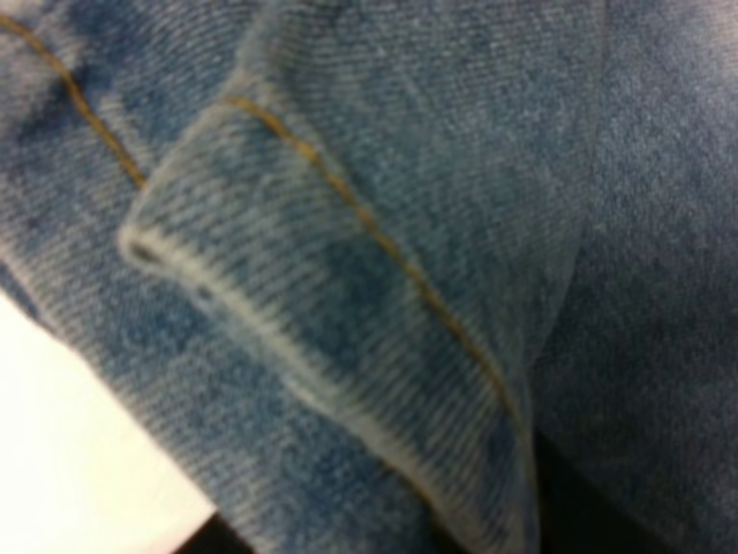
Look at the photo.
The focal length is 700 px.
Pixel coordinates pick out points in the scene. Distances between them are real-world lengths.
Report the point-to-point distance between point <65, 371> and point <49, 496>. Roughly 2.0 centimetres.
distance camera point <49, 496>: Roughly 11.4 centimetres.
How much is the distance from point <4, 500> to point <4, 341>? Roughly 2.5 centimetres.
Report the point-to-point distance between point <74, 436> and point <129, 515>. Roughly 1.6 centimetres.
